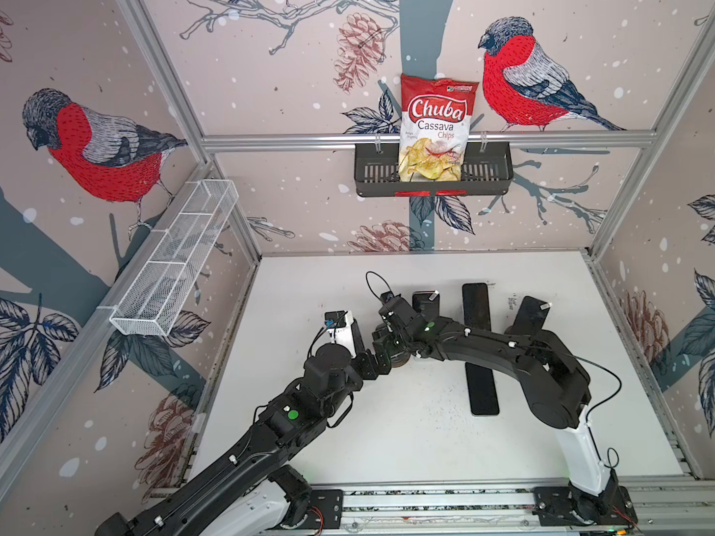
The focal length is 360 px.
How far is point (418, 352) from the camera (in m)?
0.71
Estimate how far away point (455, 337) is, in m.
0.64
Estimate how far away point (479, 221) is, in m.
1.20
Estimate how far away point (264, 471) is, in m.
0.50
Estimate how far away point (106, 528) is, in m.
0.41
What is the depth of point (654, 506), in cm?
75.9
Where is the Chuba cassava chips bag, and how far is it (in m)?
(434, 112), 0.842 m
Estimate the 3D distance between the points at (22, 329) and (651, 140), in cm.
136.4
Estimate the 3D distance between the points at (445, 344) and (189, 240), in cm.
64.6
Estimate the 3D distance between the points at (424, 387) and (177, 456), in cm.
61.5
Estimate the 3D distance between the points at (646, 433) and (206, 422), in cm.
106.9
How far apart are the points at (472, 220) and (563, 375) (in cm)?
73.4
